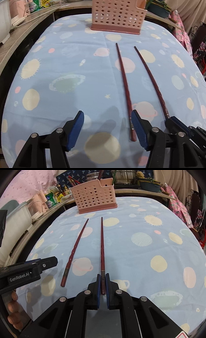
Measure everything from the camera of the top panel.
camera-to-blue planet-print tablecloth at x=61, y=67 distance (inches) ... 7.6
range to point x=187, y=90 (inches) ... 7.2
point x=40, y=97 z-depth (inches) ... 6.0
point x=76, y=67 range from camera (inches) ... 7.7
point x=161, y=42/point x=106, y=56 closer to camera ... point x=106, y=56
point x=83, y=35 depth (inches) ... 10.6
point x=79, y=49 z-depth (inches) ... 9.1
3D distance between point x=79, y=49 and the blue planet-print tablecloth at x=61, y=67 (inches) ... 2.8
